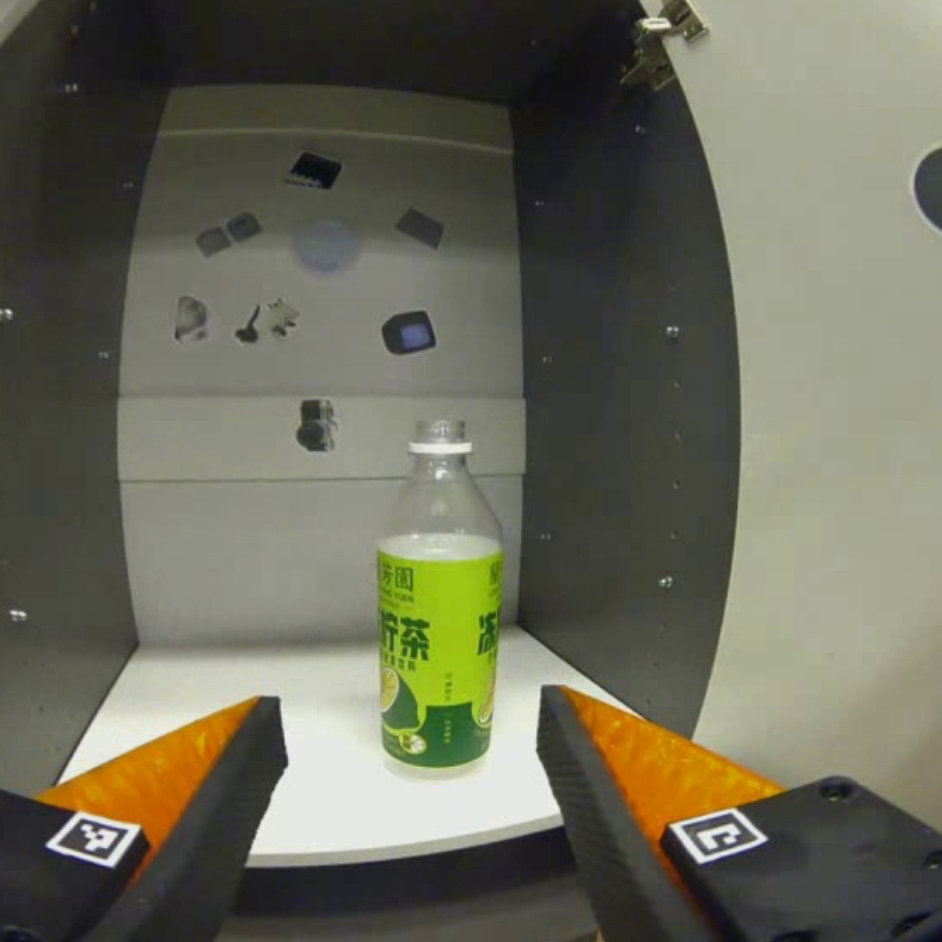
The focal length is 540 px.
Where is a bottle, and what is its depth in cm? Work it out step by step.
Location: (438, 552)
Edge pixels: (379, 594), (499, 594)
Size in pixels = 499 - 379 = 120 px
True size: about 5.8 cm
Distance = focal length * true size / size in pixels = 540 * 5.8 / 120 = 26.1 cm
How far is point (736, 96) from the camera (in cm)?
18.8
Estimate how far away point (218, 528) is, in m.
0.430
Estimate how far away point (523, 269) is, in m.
0.479
